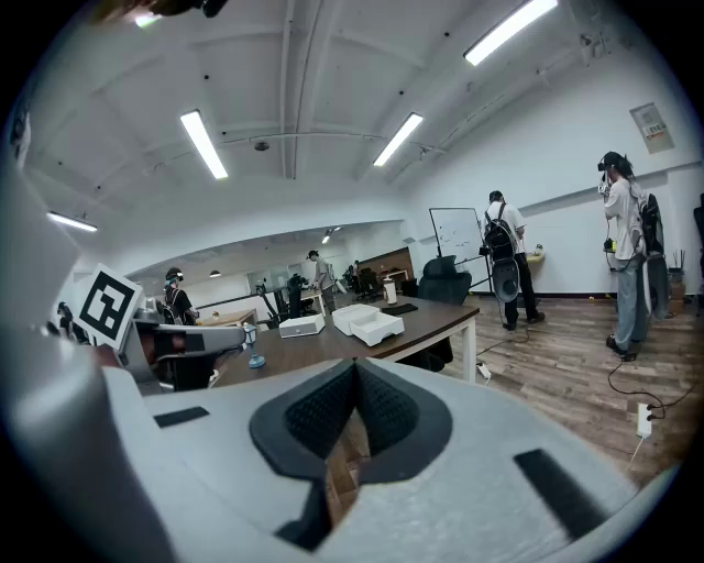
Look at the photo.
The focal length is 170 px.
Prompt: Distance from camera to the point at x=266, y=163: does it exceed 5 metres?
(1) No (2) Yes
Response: 1

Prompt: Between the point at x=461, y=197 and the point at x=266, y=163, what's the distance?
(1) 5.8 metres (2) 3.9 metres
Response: 2

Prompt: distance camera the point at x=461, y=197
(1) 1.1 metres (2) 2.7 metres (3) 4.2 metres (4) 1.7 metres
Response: 2

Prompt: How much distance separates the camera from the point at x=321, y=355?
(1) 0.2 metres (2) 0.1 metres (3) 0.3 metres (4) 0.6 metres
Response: 4

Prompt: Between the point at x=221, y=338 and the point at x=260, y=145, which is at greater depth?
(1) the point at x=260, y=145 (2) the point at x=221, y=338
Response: 1

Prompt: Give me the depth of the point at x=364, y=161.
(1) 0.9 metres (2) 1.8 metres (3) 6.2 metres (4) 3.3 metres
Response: 4

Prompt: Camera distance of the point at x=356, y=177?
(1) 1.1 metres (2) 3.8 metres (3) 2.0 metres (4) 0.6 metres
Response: 2

